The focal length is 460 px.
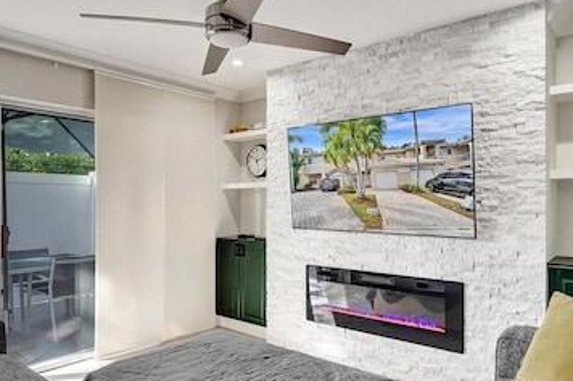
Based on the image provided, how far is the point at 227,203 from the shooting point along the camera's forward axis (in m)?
5.13

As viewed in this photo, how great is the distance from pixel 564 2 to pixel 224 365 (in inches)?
115

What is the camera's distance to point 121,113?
13.5 ft

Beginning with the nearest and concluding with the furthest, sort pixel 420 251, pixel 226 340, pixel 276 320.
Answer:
pixel 226 340, pixel 420 251, pixel 276 320

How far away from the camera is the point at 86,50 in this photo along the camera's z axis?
375 cm

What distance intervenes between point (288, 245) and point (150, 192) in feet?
4.55

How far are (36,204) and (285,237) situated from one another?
2068mm

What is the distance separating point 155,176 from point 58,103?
1.02 meters

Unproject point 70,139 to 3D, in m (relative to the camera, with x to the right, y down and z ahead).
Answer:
(-1.83, -0.44, 3.95)

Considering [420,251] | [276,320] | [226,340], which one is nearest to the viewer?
[226,340]

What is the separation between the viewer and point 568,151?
3126 millimetres

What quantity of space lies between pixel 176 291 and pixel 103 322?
76 centimetres

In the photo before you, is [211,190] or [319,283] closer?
[319,283]

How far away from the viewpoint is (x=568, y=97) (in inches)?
117

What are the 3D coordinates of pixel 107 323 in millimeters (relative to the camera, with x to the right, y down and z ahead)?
(-1525, 1140, 3953)

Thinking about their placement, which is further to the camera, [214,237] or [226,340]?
[214,237]

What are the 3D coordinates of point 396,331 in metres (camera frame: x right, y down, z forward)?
(0.84, 1.08, 3.45)

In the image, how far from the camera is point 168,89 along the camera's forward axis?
4.46 meters

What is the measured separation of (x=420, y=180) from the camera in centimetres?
329

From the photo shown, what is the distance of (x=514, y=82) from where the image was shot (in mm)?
2888

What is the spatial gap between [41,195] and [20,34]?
4.05 ft

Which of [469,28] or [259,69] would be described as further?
[259,69]

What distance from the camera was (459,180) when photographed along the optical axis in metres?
3.10
